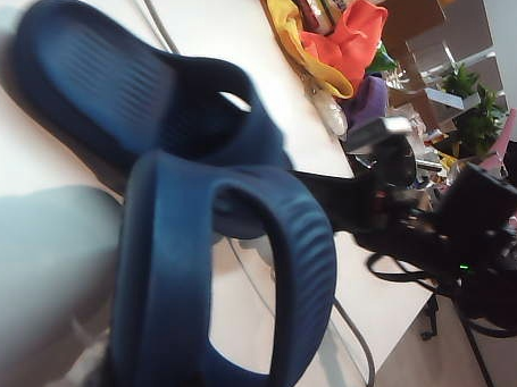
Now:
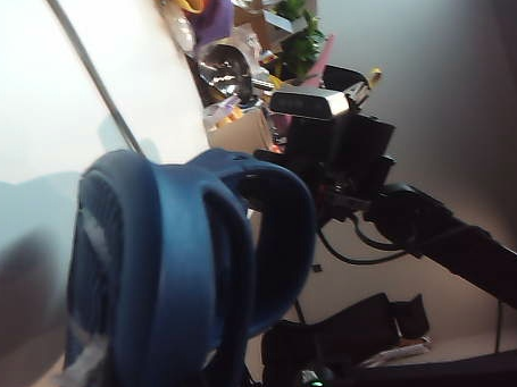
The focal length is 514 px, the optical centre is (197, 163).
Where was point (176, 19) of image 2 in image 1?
[327, 106]
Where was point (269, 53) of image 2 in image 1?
[439, 133]
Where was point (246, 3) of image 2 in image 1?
[402, 85]
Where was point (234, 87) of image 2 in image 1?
hidden
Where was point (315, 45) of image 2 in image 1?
[496, 122]
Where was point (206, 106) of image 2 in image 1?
hidden
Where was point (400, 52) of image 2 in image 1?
out of view
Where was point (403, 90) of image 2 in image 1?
out of view
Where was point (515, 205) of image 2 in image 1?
out of view
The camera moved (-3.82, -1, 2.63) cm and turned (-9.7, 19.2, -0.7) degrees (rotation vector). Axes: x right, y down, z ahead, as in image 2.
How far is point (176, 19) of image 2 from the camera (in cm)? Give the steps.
Same point in image 1: (327, 106)
Lens distortion: small
Without the rotation = (327, 106) rotated by (9.7, -19.2, 0.7) degrees = (154, 18)
Shift in x = 154 - 176 = -22 px
Pixels from centre = 154 - 197 = -43 px
Depth = (focal length * move right - pixels from centre * move ahead) / shift = (514 * (-3.82) - (-43) * 2.63) / (-22) = (-1963.48 - (-113.09)) / (-22) = -1850.39 / (-22) = 84.1 cm
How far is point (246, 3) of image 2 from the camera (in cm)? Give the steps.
Same point in image 1: (402, 85)
Lens distortion: small
Without the rotation = (402, 85) rotated by (9.7, -19.2, 0.7) degrees = (225, 3)
Shift in x = 225 - 246 = -21 px
Pixels from centre = 225 - 197 = 28 px
Depth = (focal length * move right - pixels from centre * move ahead) / shift = (514 * (-3.82) - 28 * 2.63) / (-21) = (-1963.48 - 73.64) / (-21) = -2037.12 / (-21) = 97.0 cm
